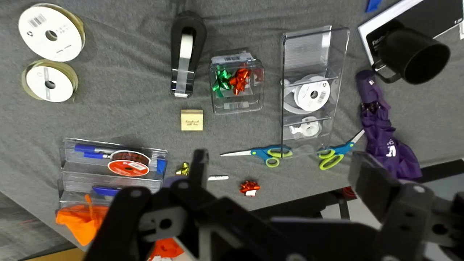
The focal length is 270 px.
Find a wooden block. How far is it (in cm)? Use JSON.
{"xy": [191, 120], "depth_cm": 63.9}
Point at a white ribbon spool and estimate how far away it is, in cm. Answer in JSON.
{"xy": [313, 94], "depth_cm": 63.0}
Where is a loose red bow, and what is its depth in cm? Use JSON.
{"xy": [249, 187], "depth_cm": 83.9}
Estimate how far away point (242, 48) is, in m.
0.56
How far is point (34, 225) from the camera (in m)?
2.02
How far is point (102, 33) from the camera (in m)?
0.51
